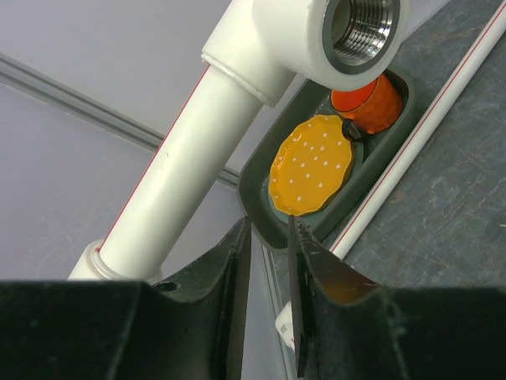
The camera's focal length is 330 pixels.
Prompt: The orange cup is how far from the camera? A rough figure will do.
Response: The distance between the lens and the orange cup is 49 cm.

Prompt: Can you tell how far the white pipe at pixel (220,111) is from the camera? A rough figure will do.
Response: The camera is separated from the white pipe at pixel (220,111) by 12 cm.

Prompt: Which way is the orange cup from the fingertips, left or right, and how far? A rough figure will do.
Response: Centering the tool tip on the orange cup calls for a sideways translation of 15 cm right.

